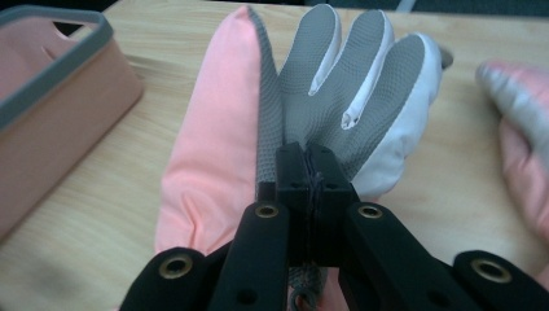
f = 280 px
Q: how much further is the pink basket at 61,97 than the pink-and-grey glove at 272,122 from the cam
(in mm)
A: 126
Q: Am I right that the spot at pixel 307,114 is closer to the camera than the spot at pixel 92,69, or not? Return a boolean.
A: true
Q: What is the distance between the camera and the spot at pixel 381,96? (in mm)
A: 118
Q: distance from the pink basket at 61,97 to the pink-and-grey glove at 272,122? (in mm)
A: 233
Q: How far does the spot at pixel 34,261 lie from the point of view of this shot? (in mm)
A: 231
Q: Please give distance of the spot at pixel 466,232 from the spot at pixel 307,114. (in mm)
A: 140
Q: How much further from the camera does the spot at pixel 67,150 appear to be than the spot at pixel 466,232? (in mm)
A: 88
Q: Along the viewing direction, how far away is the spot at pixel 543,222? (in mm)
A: 167
